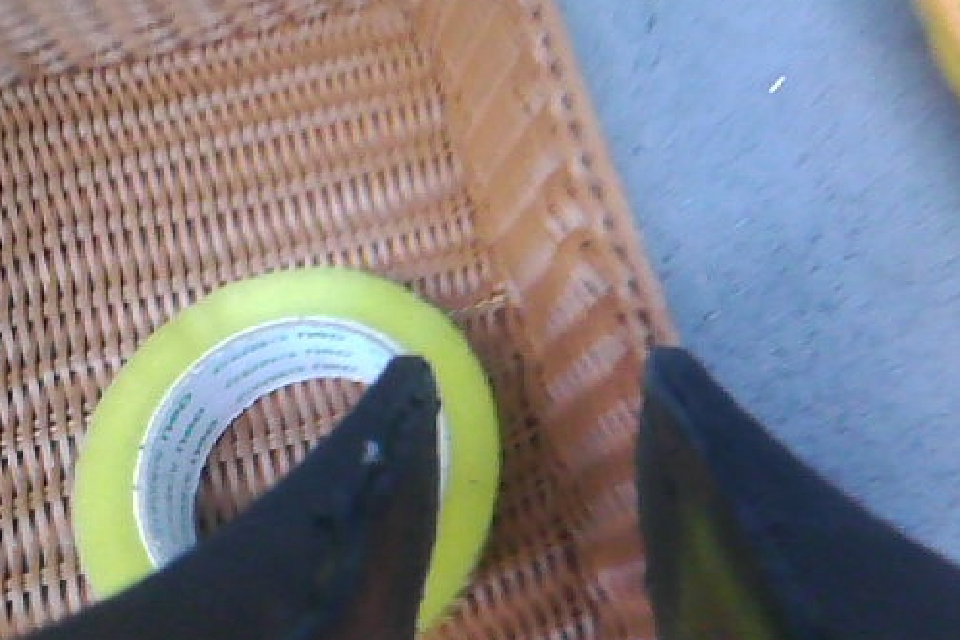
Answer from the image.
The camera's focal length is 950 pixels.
**Question:** I need to know whether the tape seen at (288, 428) is less than 10 centimeters from the hand's fingertips.
**Answer:** no

**Question:** from the fingertips, is the brown wicker basket seen at (211, 60) under 20 centimeters away
**Answer:** no

